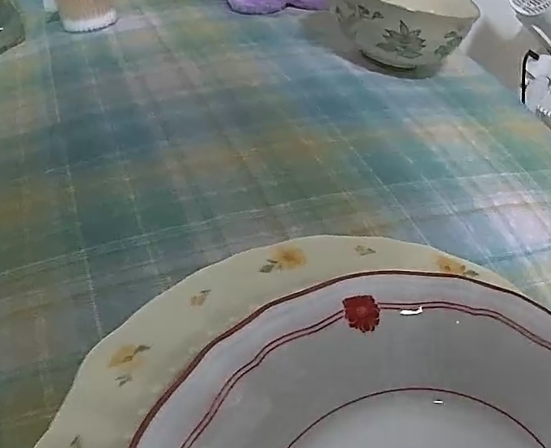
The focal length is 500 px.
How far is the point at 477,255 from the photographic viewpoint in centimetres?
24.9

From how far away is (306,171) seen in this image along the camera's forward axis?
11.00 inches

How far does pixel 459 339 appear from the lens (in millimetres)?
147

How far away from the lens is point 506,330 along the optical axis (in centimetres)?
14.5

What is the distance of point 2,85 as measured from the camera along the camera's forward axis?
0.351 m

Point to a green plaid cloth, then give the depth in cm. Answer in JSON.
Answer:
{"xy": [147, 141], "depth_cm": 29.2}

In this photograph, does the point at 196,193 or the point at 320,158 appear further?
the point at 320,158

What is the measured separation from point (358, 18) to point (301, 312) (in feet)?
0.899

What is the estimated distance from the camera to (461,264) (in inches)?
6.93

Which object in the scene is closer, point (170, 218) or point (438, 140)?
point (170, 218)

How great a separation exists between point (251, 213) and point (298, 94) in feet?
0.429

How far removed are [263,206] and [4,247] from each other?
0.133 m

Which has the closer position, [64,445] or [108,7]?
[64,445]

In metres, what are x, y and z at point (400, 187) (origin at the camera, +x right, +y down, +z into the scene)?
(0.072, -0.024, 0.279)

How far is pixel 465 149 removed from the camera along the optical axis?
0.321 meters

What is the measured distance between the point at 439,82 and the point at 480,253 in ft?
0.644

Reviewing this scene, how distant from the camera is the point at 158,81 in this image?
0.348 m

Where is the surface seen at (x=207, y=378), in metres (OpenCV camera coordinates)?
(-0.018, 0.041, 0.128)
